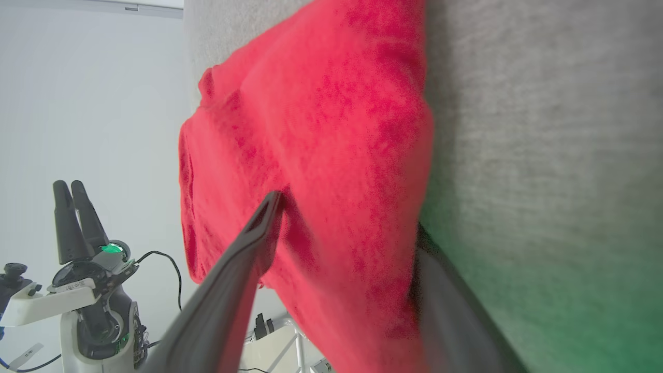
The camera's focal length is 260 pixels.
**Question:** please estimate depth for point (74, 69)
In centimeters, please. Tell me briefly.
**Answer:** It's about 70.5 centimeters away.

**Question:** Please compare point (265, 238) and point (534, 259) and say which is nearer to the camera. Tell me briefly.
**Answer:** The nearer one is point (534, 259).

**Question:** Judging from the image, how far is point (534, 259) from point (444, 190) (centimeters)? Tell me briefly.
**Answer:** Just about 2.7 centimeters.

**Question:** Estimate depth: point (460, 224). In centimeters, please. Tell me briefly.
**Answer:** Roughly 7.3 centimeters from the viewpoint.

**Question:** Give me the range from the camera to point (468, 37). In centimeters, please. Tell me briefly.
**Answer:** I'd say 5.6 centimeters.

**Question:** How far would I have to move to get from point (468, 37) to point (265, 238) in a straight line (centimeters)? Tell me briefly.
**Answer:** Straight line: 7.8 centimeters.

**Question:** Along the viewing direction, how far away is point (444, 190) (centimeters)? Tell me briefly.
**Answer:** Roughly 7.4 centimeters.

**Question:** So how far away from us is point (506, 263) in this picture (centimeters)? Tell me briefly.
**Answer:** 6.6 centimeters.

